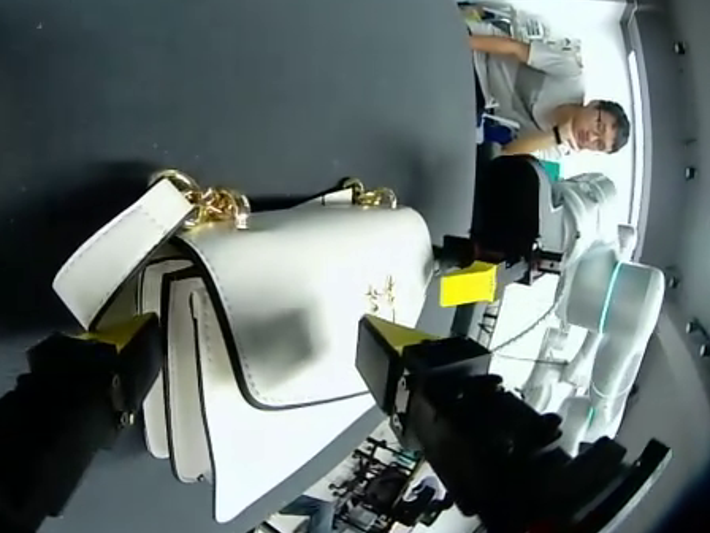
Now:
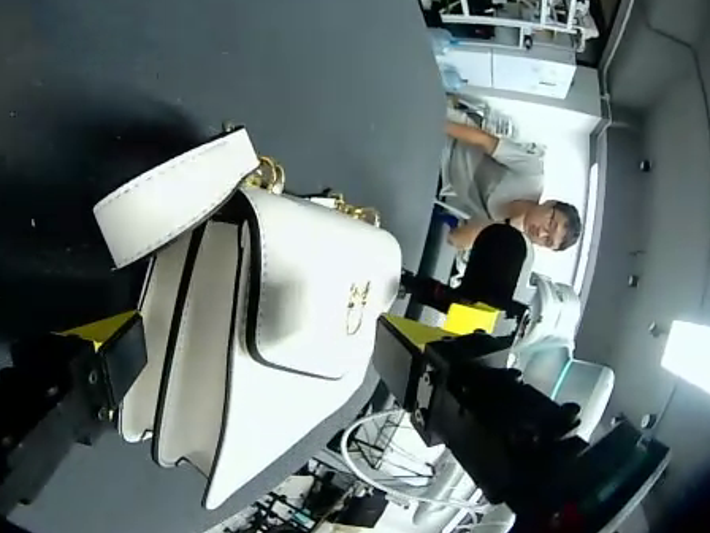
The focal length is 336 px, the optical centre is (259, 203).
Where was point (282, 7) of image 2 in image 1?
[245, 4]
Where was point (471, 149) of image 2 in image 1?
[505, 60]
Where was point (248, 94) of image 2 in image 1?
[233, 111]
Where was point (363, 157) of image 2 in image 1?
[384, 117]
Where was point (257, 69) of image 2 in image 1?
[235, 81]
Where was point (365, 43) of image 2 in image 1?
[354, 0]
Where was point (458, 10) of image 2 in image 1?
out of view
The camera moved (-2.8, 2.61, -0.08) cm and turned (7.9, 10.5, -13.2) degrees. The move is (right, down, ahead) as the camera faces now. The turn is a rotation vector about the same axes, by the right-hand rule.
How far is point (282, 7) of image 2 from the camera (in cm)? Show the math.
Same point in image 1: (245, 4)
Lens distortion: too large to triangulate
Depth ~ 16.6 cm
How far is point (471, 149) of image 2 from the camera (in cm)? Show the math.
Same point in image 1: (505, 60)
Lens distortion: too large to triangulate
Depth ~ 120.1 cm
